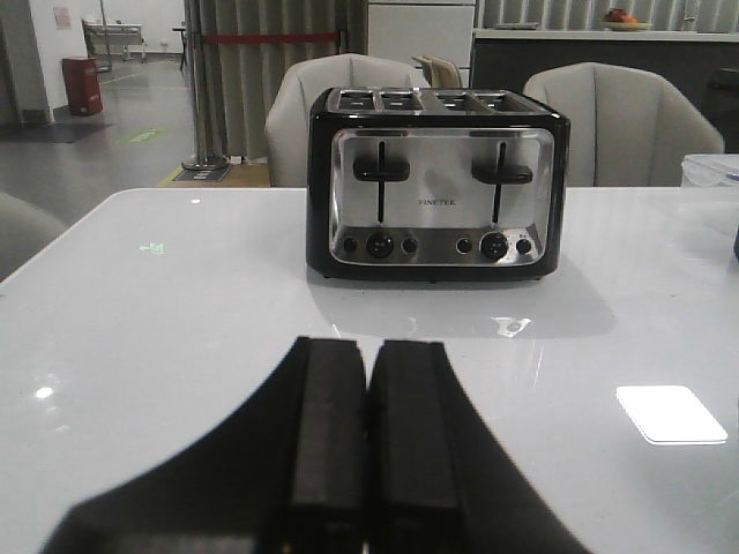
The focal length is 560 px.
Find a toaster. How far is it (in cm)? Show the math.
Position in the image: (437, 184)
Edge pixels: (307, 182), (563, 187)
Size in pixels = √((563 − 307)² + (187 − 182)²) = 256 px
Physical size ≈ 25.0 cm
Depth = focal length × physical size ÷ size in pixels = 560 × 25.0 ÷ 256 = 54.7 cm
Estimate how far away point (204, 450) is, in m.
0.076
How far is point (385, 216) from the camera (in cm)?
56.0
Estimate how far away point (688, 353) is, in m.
0.476
